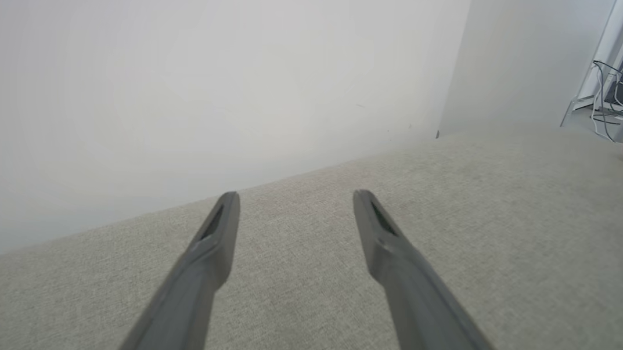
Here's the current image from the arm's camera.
**Next, the distance between the plain white wall at (159,71) and the spot at (607,273).**
46.5cm

**Measure the straight-line distance from the spot at (229,208) to the spot at (243,97).**
34.6cm

**Give me the range from the camera to the spot at (607,273).**
21.0cm

**Please compare the spot at (243,97) and the plain white wall at (159,71) and say which is nearer to the camera.**
the plain white wall at (159,71)

**closest to cam between the spot at (263,83) and the spot at (111,140)?**
the spot at (111,140)

**depth from camera for the spot at (588,238)**
24.1cm

